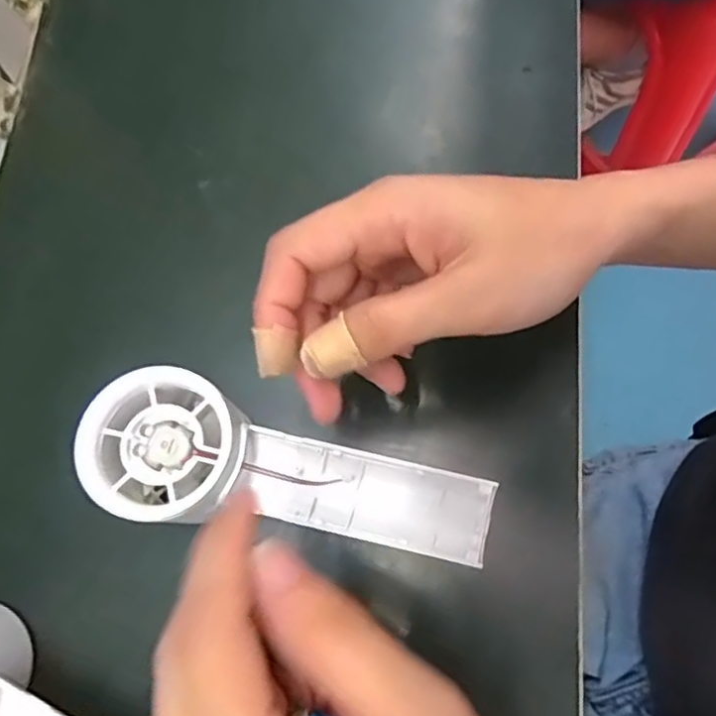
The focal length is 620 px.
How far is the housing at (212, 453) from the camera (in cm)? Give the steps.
Edges: (76, 432), (498, 488)
Physical span ≈ 17.9 cm
Apparent span = √((498 − 76)² + (488 − 432)²) = 426 px
Distance from the camera = focal length × physical span ÷ apparent span = 620 × 17.9 ÷ 426 = 26.1 cm
